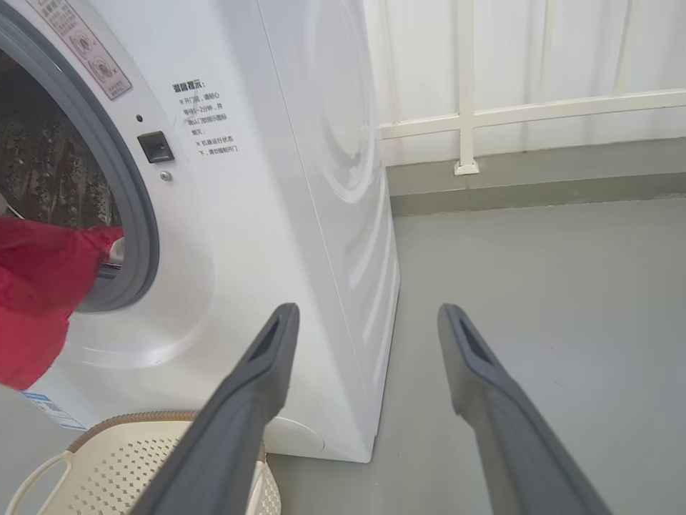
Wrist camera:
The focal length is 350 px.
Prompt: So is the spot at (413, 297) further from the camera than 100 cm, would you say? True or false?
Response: false

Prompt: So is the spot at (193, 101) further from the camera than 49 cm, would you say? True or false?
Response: false

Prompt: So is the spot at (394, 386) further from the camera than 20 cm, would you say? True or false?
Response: true

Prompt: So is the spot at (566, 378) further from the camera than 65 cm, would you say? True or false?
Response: false

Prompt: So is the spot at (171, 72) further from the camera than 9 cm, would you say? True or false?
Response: true

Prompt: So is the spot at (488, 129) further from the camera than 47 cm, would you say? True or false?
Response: true

